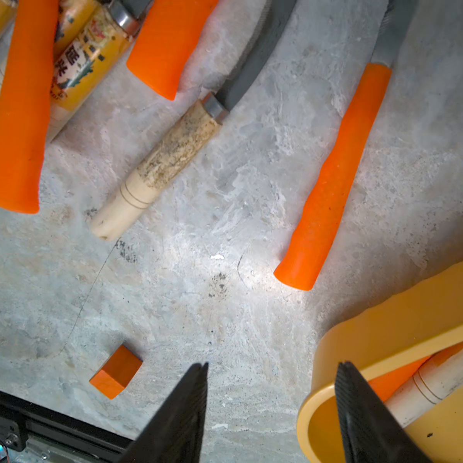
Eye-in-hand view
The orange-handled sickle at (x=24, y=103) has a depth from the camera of 14.9 cm.
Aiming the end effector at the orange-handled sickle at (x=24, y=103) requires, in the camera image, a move up.
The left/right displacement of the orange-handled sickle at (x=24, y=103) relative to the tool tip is 14.1 cm to the left.
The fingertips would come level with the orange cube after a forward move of 10.0 cm.
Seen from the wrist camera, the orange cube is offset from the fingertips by 15.1 cm to the left.
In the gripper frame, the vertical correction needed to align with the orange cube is 14.4 cm down.
